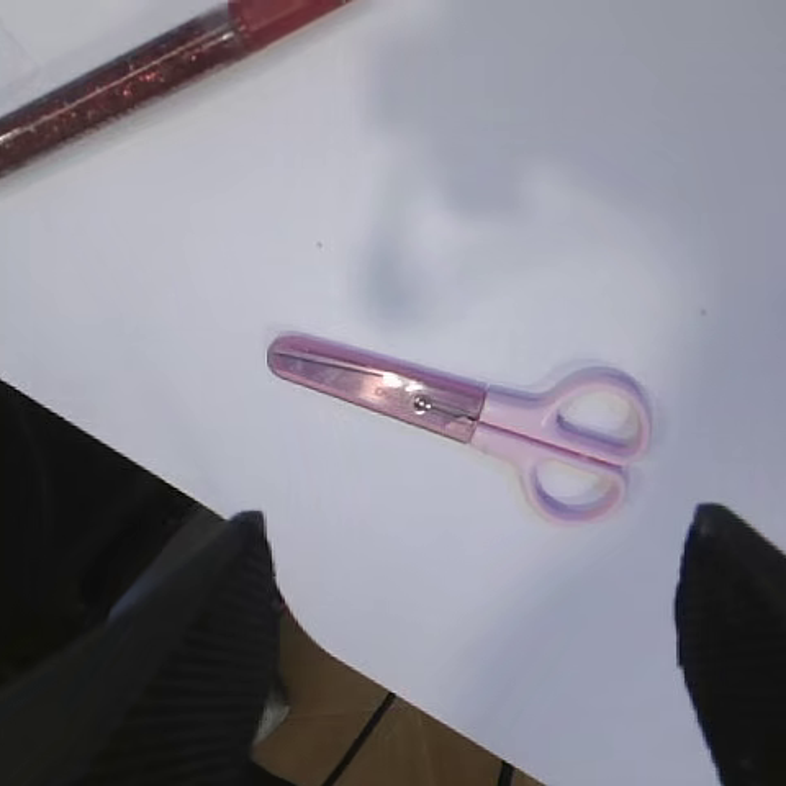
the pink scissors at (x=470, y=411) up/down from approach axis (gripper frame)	down: 5 centimetres
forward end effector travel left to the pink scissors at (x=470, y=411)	12 centimetres
